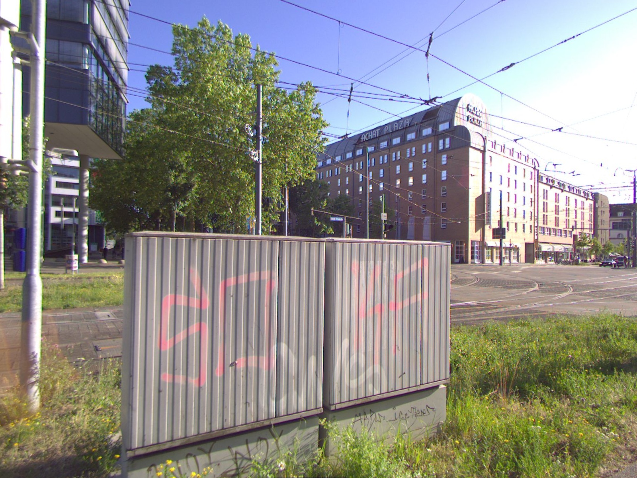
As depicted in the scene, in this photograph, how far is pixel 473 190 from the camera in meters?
68.5

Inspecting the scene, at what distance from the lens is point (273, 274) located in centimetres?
233

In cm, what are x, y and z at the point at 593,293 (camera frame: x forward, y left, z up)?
(1522, -1052, -202)

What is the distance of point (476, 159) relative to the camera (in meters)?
69.4

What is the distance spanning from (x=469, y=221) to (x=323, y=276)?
69855 mm

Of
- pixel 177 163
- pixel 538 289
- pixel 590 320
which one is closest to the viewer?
pixel 590 320

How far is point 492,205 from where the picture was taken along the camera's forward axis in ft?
241

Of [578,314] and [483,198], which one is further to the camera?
[483,198]

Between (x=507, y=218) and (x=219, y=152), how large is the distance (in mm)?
65481

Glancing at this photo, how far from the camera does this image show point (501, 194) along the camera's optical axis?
76.1 metres

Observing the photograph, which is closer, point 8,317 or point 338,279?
point 338,279

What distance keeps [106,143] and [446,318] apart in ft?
112

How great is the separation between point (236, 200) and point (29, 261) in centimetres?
3082

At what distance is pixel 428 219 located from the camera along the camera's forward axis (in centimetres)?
7312

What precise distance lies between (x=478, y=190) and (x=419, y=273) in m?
72.9

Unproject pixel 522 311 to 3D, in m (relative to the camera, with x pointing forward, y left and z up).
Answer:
(10.75, -5.53, -1.90)

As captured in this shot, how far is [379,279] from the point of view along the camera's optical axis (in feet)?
9.00

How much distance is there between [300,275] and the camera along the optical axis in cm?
242

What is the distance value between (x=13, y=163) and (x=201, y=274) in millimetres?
2928

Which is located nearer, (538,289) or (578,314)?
(578,314)

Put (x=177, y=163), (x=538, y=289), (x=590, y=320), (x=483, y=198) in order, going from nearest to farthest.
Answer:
(x=590, y=320), (x=538, y=289), (x=177, y=163), (x=483, y=198)

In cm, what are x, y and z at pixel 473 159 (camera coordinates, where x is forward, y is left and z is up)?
(6871, -2691, 1320)

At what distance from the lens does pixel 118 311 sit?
9.60 metres
